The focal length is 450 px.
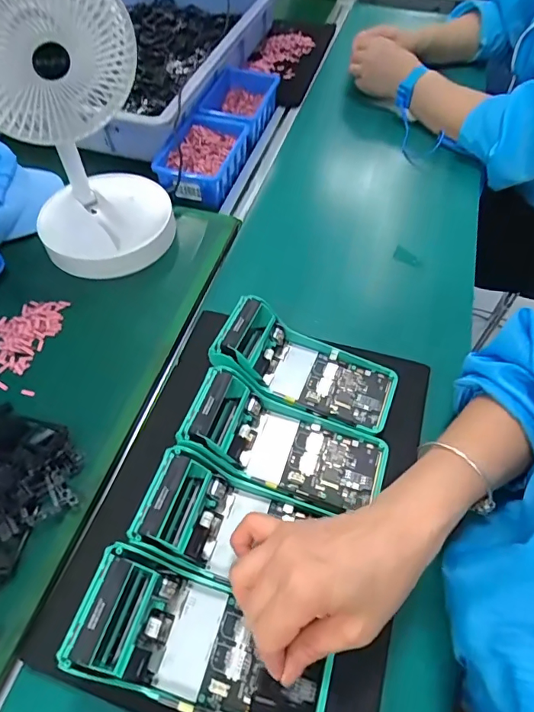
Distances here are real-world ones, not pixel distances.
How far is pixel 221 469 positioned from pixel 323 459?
3.61 inches

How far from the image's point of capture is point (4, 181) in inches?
21.23

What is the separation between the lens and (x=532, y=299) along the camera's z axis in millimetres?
954

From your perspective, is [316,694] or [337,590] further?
[316,694]

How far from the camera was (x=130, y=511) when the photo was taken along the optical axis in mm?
398

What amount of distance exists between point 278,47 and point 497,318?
72.2 centimetres

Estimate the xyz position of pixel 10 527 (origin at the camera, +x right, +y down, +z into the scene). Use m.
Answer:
(-0.203, 0.135, 0.355)

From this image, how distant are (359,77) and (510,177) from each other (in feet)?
0.979

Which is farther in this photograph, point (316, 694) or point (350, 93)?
point (350, 93)

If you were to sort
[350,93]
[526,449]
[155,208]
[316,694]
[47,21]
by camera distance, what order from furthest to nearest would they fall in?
[350,93], [155,208], [47,21], [526,449], [316,694]

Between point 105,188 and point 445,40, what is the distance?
2.201 feet

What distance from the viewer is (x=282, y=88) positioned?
75.2 centimetres

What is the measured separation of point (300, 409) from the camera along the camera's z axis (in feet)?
1.352

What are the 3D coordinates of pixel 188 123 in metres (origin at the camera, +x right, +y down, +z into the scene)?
(-0.113, -0.333, 0.645)

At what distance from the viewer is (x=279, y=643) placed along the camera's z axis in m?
0.272

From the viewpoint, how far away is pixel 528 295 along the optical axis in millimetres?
946

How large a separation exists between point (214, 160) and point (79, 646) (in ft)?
1.857

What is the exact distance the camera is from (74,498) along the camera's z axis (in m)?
0.375

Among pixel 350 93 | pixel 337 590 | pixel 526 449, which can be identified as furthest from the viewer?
pixel 350 93

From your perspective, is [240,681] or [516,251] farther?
[516,251]

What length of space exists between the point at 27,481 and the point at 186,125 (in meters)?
0.519

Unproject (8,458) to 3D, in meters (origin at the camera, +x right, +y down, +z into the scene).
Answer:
(-0.217, 0.086, 0.378)

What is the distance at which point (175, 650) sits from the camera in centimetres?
31.6
